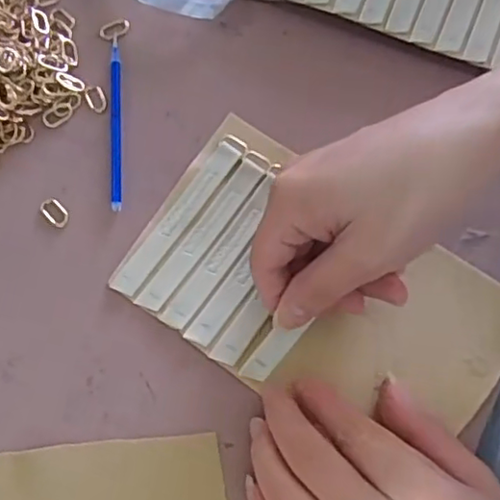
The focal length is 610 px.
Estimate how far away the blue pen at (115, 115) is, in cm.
34.0
